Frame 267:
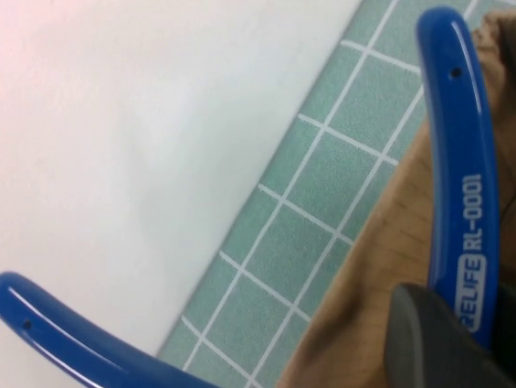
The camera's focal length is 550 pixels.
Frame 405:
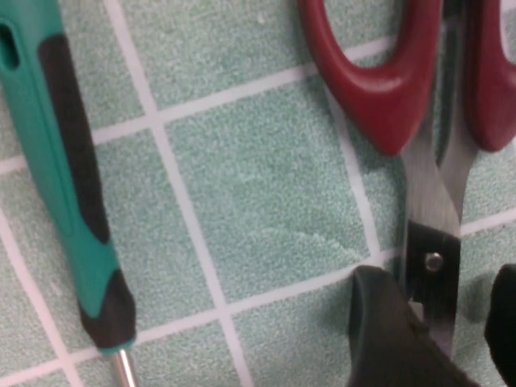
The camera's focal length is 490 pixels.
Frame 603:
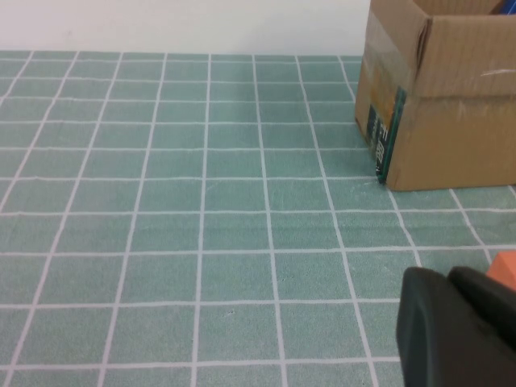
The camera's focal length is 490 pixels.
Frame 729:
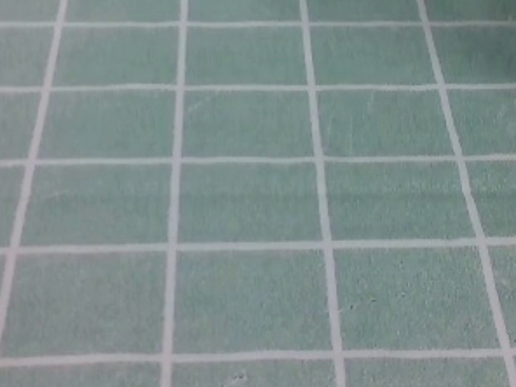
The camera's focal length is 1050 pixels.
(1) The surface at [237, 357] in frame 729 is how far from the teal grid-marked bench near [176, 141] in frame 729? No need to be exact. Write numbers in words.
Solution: ten centimetres
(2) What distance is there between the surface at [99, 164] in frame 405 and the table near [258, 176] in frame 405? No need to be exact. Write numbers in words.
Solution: four centimetres
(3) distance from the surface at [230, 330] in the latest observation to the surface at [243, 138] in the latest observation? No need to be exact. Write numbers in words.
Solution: eight centimetres
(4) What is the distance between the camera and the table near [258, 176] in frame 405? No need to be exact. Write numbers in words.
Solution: twelve centimetres
